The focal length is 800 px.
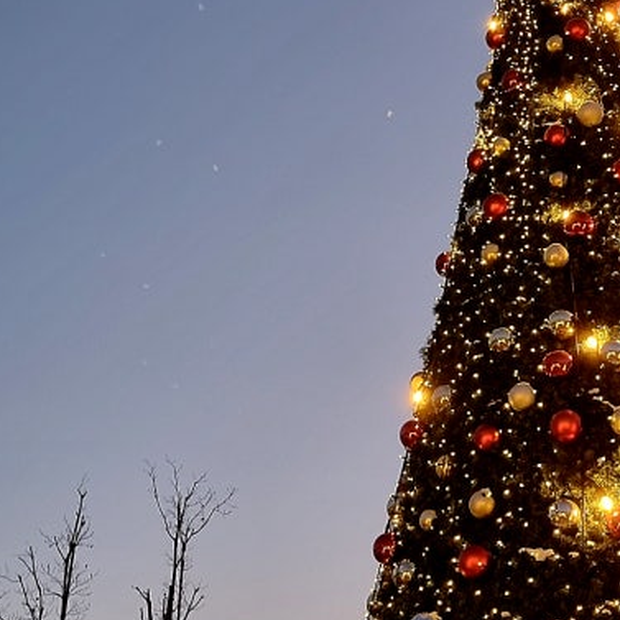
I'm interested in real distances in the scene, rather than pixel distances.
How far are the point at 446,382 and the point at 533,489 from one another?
30.2 inches

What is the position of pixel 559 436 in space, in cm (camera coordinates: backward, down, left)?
(-308, 50, -98)

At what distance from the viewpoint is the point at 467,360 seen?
3625 mm

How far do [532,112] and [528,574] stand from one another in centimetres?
247

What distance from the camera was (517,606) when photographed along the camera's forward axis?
112 inches

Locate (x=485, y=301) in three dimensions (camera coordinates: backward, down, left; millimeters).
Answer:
(-3712, -40, -831)

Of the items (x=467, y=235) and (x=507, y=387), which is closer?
(x=507, y=387)

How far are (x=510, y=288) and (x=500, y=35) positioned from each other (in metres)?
1.87

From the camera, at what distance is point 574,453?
10.1 ft

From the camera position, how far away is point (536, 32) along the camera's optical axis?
14.8ft

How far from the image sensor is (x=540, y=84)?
431cm

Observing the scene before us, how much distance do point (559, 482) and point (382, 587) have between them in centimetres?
90

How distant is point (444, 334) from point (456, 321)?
0.09m

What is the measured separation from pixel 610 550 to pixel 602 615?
0.77 feet

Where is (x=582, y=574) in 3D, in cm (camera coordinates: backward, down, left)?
(-281, 95, -98)

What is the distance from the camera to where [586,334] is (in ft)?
11.1

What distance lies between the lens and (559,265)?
3.59 meters

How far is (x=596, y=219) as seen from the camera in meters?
3.68

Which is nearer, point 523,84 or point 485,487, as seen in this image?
point 485,487

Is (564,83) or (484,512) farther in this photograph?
(564,83)

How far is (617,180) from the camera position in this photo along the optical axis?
377 centimetres
